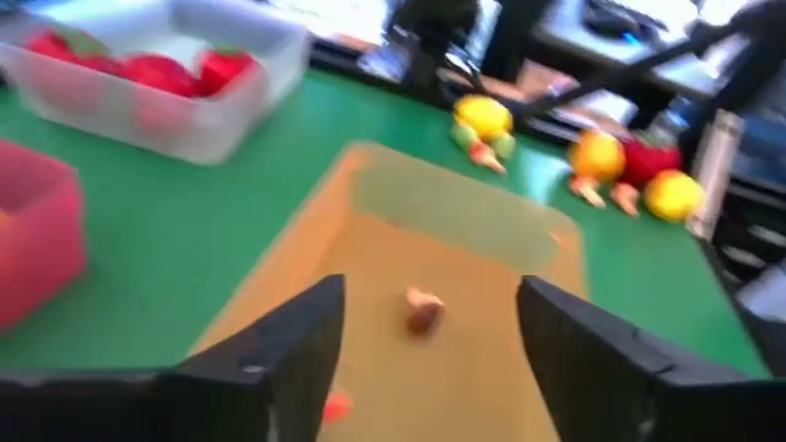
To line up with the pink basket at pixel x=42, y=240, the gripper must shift left.
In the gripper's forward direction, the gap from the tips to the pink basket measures ten centimetres.
